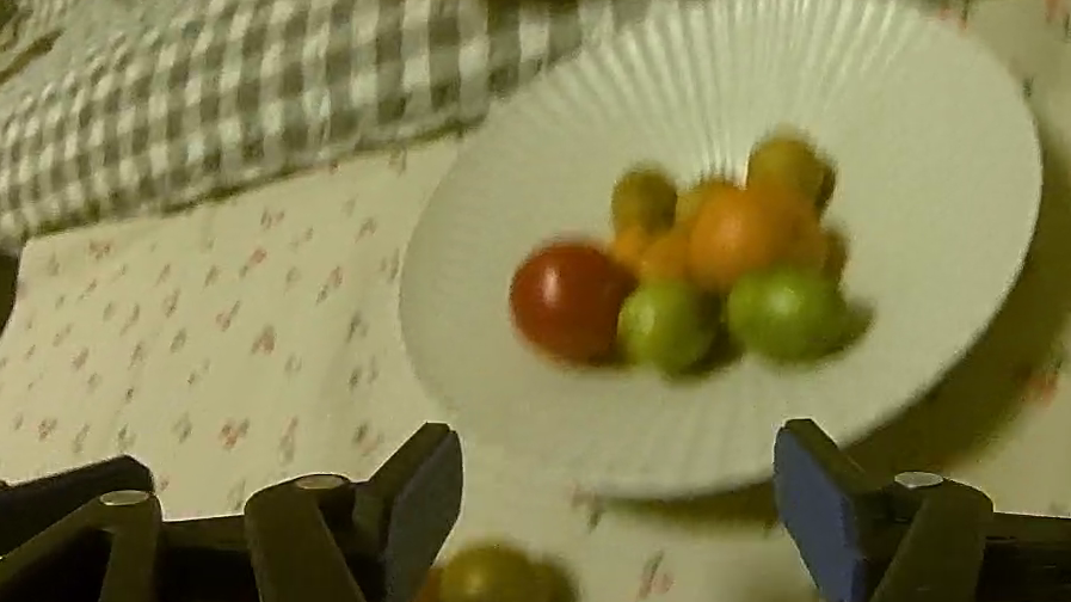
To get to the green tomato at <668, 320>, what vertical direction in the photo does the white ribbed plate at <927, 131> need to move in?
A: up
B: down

B

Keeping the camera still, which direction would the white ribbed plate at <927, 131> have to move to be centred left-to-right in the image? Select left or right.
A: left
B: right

A

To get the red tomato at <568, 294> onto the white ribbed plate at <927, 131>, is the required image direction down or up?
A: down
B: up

B

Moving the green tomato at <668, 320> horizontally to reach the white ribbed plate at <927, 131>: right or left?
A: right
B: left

A

